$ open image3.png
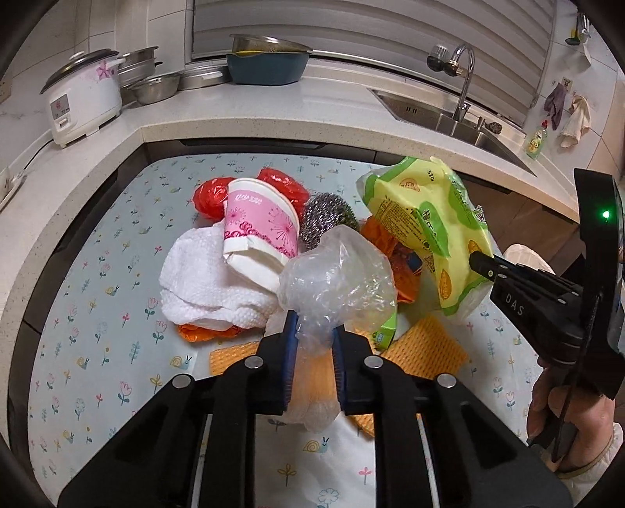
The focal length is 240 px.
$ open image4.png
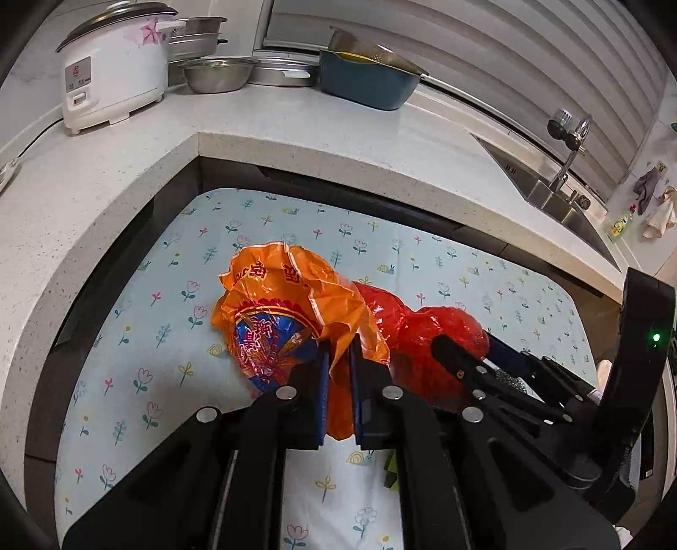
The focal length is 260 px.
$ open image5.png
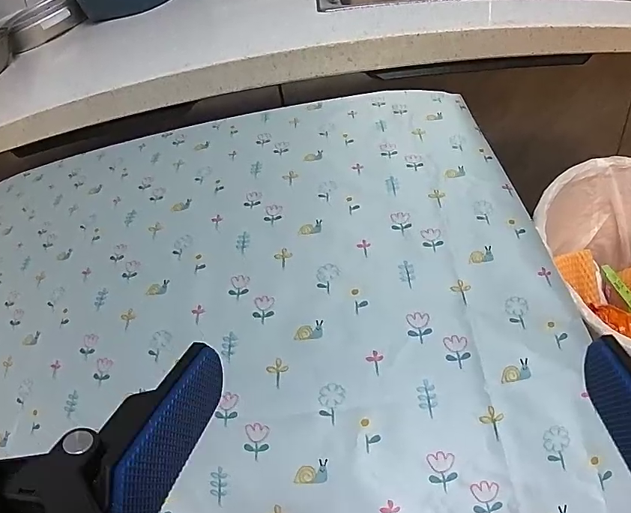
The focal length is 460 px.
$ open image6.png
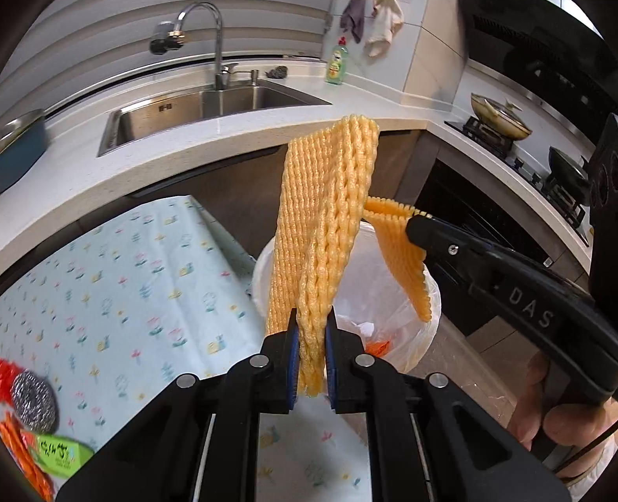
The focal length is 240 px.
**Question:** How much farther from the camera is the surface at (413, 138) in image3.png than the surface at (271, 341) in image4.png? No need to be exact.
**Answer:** 24 cm

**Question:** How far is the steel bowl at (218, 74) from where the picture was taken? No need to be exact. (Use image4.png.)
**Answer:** 37 cm

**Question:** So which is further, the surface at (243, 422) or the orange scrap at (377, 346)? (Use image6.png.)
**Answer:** the orange scrap at (377, 346)

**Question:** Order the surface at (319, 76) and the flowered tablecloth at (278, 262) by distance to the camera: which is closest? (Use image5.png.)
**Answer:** the flowered tablecloth at (278, 262)

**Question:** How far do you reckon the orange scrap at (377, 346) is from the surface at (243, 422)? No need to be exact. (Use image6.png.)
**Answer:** 36 cm

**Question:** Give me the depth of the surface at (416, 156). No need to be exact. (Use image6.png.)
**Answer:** 81 cm

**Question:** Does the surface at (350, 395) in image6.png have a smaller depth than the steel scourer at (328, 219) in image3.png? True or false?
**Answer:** true

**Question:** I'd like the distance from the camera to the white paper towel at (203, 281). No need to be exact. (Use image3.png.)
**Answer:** 17 cm

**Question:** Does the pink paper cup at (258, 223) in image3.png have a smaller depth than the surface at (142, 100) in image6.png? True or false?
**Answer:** true

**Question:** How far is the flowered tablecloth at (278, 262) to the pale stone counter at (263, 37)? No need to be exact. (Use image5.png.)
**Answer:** 31 cm

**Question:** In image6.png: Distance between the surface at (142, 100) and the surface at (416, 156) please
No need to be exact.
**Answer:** 102 cm

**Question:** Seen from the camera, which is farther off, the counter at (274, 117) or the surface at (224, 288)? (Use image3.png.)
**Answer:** the counter at (274, 117)

